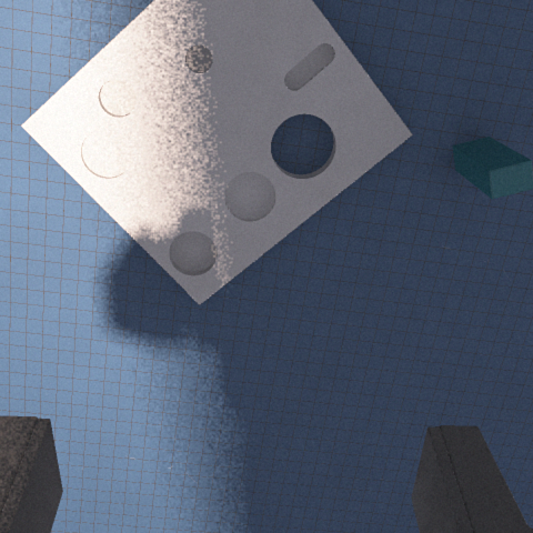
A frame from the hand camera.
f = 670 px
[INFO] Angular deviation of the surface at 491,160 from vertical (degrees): 0
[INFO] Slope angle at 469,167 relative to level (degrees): 90
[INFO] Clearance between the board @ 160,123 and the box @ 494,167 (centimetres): 3
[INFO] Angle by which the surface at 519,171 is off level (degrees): 1
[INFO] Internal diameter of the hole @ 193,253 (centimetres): 3
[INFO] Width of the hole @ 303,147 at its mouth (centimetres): 5
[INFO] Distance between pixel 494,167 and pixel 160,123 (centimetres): 22
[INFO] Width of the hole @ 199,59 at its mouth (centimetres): 2
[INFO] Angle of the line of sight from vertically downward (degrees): 23
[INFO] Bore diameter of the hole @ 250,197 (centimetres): 4
